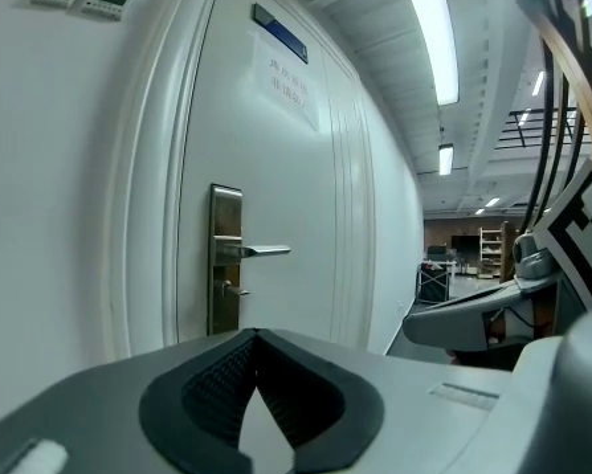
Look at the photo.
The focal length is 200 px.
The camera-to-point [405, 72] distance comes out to 1444 mm.
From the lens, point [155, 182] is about 247 mm away.
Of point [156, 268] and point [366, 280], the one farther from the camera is point [366, 280].
